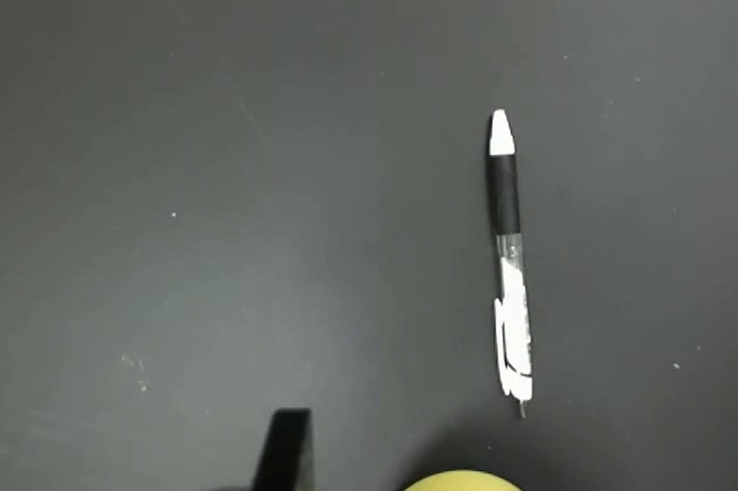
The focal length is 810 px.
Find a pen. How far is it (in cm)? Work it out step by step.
Position in the image: (508, 307)
Edges: (498, 109), (516, 400)
Size in pixels = √((516 − 498)² + (400 − 109)²) = 292 px
Physical size ≈ 13.3 cm
Depth = focal length × physical size ÷ size in pixels = 810 × 13.3 ÷ 292 = 36.9 cm
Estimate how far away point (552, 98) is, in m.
0.363
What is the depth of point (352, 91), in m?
0.362
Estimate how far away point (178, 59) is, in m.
0.360
